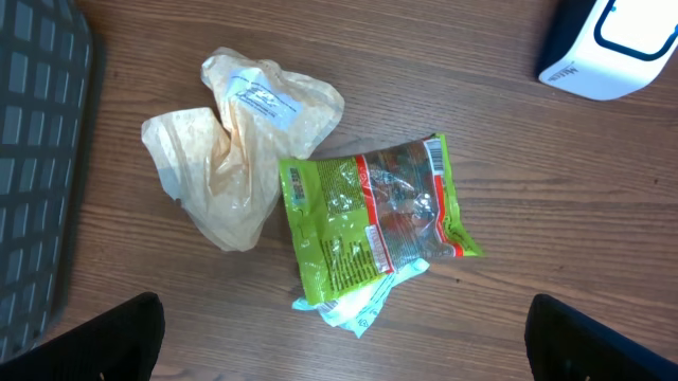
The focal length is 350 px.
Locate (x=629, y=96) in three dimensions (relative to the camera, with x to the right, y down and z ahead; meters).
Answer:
(0.328, -0.108, 0.387)

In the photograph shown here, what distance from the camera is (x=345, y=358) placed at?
0.39 metres

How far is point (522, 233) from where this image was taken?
0.39 meters

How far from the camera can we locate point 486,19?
0.37 metres

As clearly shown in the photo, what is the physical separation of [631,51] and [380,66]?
0.755 ft

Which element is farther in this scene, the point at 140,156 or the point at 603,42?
the point at 140,156

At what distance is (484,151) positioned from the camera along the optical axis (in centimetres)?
38.0

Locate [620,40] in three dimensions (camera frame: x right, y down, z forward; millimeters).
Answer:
(254, -137, 309)

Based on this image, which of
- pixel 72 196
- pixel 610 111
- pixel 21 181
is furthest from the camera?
pixel 610 111

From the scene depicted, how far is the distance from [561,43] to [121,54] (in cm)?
44.8

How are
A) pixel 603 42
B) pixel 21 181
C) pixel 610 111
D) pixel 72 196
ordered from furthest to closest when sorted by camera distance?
pixel 610 111 > pixel 72 196 > pixel 603 42 > pixel 21 181

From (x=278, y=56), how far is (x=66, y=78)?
19.0 cm

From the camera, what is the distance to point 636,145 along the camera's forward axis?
15.41 inches

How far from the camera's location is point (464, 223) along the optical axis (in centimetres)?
38.4

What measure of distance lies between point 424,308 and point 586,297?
0.19m

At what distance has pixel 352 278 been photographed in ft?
1.07

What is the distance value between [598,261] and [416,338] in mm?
230

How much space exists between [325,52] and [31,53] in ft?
0.80

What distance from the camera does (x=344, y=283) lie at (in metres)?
0.33

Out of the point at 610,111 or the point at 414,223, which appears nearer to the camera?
the point at 414,223

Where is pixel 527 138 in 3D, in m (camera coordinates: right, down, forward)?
(0.208, -0.060, 0.383)

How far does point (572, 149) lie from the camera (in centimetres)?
38.7

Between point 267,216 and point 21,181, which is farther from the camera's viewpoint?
point 267,216
